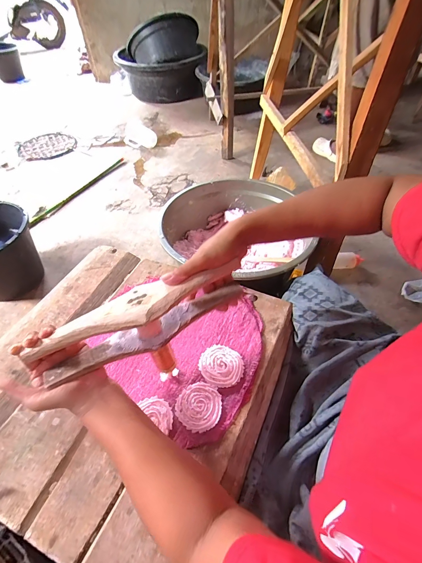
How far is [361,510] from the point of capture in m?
0.228

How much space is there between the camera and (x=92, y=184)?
1.515 m

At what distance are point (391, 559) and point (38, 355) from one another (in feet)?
1.186

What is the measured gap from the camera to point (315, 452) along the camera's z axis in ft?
1.514

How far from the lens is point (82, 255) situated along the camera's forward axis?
119.9 cm

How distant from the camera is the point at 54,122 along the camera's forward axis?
192.2 cm

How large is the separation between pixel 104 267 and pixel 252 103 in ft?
5.218

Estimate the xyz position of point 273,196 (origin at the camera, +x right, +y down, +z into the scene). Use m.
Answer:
(0.194, -0.262, 0.866)

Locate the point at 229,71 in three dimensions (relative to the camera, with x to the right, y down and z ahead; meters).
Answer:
(0.090, -1.005, 1.343)

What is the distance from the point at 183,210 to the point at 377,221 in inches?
22.96

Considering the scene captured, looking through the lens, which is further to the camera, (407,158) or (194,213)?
(407,158)

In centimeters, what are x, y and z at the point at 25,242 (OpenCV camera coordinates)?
(-64.6, -13.5, 97.9)

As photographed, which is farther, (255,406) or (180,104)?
(180,104)

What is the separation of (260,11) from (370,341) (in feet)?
8.504

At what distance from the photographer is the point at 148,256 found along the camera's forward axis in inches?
45.48

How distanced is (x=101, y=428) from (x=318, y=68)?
2.627 m

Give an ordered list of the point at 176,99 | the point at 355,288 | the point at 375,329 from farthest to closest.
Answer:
the point at 176,99 → the point at 355,288 → the point at 375,329

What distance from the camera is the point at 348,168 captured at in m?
0.578

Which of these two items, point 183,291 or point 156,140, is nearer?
point 183,291

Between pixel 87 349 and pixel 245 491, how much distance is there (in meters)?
0.312

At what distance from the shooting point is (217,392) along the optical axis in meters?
0.471

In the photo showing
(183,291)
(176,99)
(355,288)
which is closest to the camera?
(183,291)

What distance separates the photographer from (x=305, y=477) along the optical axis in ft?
1.490
